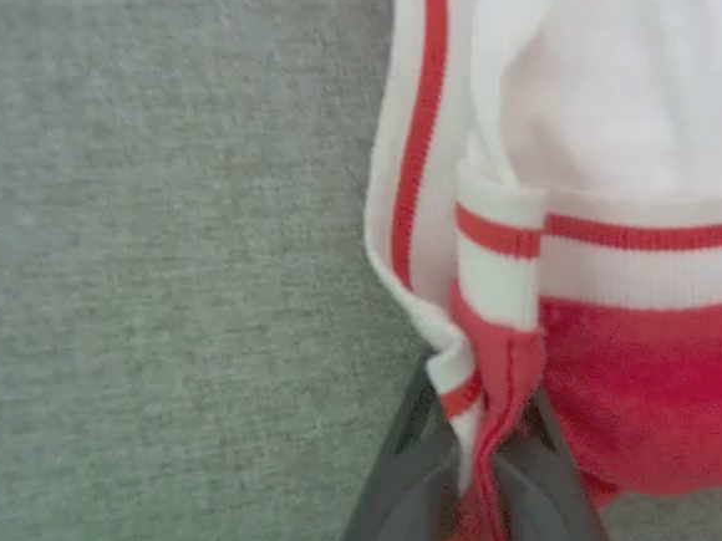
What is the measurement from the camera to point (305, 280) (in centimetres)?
9.6

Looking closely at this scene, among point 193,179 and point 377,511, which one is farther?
point 193,179

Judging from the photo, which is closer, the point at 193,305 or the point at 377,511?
the point at 377,511

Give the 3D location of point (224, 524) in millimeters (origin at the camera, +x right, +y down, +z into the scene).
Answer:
(-19, 36, 93)

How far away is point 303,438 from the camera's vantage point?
0.309 feet

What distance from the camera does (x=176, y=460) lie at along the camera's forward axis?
0.306ft

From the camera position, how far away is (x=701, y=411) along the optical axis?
88 millimetres

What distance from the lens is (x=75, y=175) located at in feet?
0.32

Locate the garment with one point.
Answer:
(701,333)

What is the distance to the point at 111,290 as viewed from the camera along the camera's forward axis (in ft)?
0.31

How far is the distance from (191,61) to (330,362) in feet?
0.17

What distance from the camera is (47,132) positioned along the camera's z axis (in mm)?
98

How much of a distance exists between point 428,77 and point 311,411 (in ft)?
0.17

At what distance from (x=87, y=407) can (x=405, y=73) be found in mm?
66

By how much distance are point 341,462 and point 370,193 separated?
41mm

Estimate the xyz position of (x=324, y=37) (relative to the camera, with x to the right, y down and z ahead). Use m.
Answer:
(-0.006, -0.038, 0.102)

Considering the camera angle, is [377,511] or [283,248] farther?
[283,248]

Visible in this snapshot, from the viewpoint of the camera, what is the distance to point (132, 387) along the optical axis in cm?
9.4
